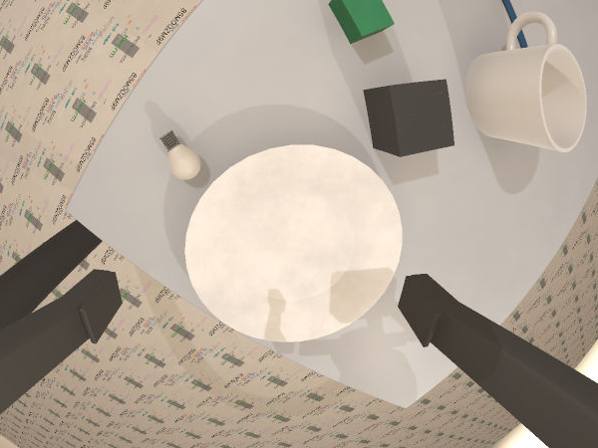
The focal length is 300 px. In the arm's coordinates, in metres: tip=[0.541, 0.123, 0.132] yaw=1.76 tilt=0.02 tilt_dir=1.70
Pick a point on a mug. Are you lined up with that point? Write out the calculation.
Mug: at (517, 91)
Spot straight below the gripper: (255, 179)
Gap right in the picture ≈ 0.183 m
Gap up in the picture ≈ 0.083 m
Picture right, in the arm's axes = (cos(yaw), sin(yaw)) = (cos(1.76), sin(1.76)) = (-0.188, 0.982)
Picture up, in the arm's axes = (-sin(yaw), cos(yaw)) = (-0.982, -0.188)
Move = gap right × picture right + gap up × picture up = 0.183 × (-0.188, 0.982) + 0.083 × (-0.982, -0.188) = (-0.116, 0.164) m
New position = tip + move = (0.541, 0.123) + (-0.116, 0.164) = (0.425, 0.287) m
Distance to move = √((-0.116)² + 0.164²) = 0.201 m
Lined up (within 0.02 m)? 0.201 ≥ 0.02, so no
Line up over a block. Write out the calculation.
Block: at (410, 117)
Spot straight below the gripper: (255, 179)
Gap right in the picture ≈ 0.097 m
Gap up in the picture ≈ 0.051 m
Picture right, in the arm's axes = (cos(yaw), sin(yaw)) = (cos(1.76), sin(1.76)) = (-0.188, 0.982)
Picture up, in the arm's axes = (-sin(yaw), cos(yaw)) = (-0.982, -0.188)
Move = gap right × picture right + gap up × picture up = 0.097 × (-0.188, 0.982) + 0.051 × (-0.982, -0.188) = (-0.068, 0.086) m
New position = tip + move = (0.541, 0.123) + (-0.068, 0.086) = (0.473, 0.209) m
Distance to move = √((-0.068)² + 0.086²) = 0.110 m
Lined up before the move (within 0.02 m)? 0.110 ≥ 0.02, so no
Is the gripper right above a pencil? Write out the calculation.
Pencil: at (509, 11)
Spot straight below the gripper: (255, 179)
Gap right in the picture ≈ 0.246 m
Gap up in the picture ≈ 0.180 m
Picture right, in the arm's axes = (cos(yaw), sin(yaw)) = (cos(1.76), sin(1.76)) = (-0.188, 0.982)
Picture up, in the arm's axes = (-sin(yaw), cos(yaw)) = (-0.982, -0.188)
Move = gap right × picture right + gap up × picture up = 0.246 × (-0.188, 0.982) + 0.180 × (-0.982, -0.188) = (-0.223, 0.208) m
New position = tip + move = (0.541, 0.123) + (-0.223, 0.208) = (0.318, 0.331) m
Distance to move = √((-0.223)² + 0.208²) = 0.305 m
Lined up (within 0.02 m)? 0.305 ≥ 0.02, so no
